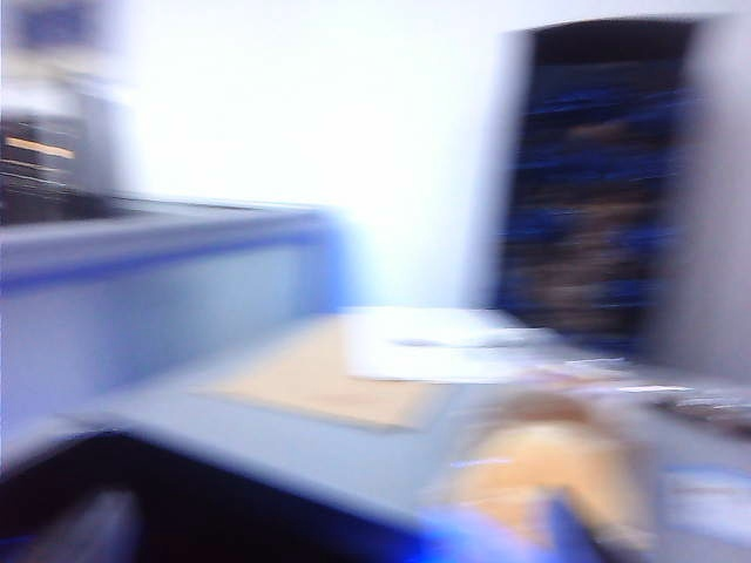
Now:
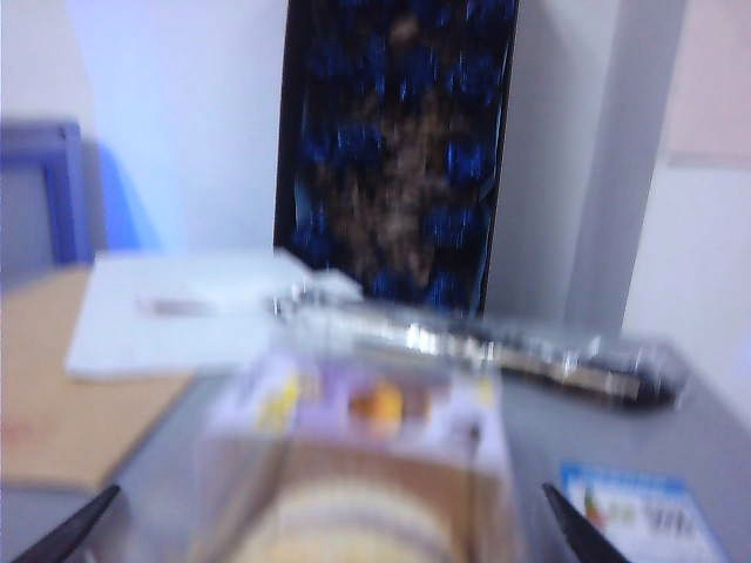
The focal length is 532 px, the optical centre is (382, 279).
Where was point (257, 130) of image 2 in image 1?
[468, 213]
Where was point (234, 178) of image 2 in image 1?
[447, 250]
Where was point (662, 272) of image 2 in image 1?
out of view
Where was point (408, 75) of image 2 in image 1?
[599, 170]
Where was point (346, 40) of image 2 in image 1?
[546, 145]
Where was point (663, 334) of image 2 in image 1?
out of view
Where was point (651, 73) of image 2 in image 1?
out of view
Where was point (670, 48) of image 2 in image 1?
out of view
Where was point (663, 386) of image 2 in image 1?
out of view
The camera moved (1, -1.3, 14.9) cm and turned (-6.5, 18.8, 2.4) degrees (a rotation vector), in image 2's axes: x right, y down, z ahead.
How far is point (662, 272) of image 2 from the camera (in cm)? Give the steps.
Same point in image 1: out of view, so can't triangulate
Depth by eye: about 43.9 cm
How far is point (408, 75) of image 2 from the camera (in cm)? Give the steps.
Same point in image 1: (599, 170)
Lens distortion: small
Without the rotation = (599, 170) rotated by (6.5, -18.8, -2.4) degrees = (411, 110)
Parallax in y = 110 - 75 = 35 px
Pixels from centre = 110 - 279 = -169 px
Depth = (focal length * move down - pixels from centre * move ahead) / parallax = (532 * (-1.3) - (-169) * 14.9) / 35 = (-691.6 - (-2518.1)) / 35 = 1826.5 / 35 = 52.2 cm
